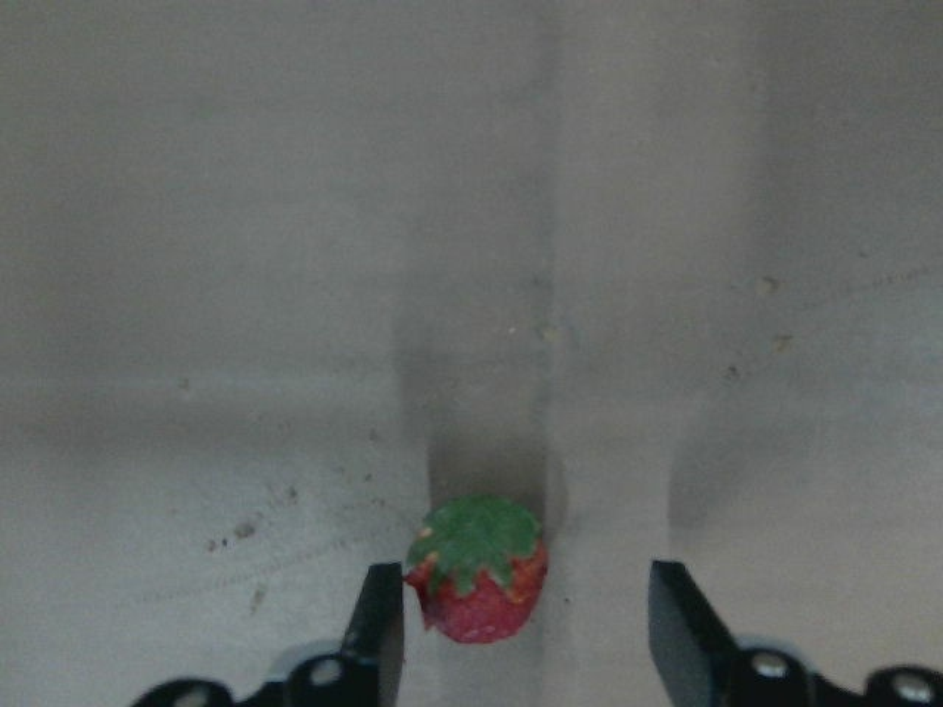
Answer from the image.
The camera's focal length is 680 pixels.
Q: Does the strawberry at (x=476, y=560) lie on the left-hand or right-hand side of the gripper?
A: To grasp the strawberry at (x=476, y=560), the jaws have to slide left.
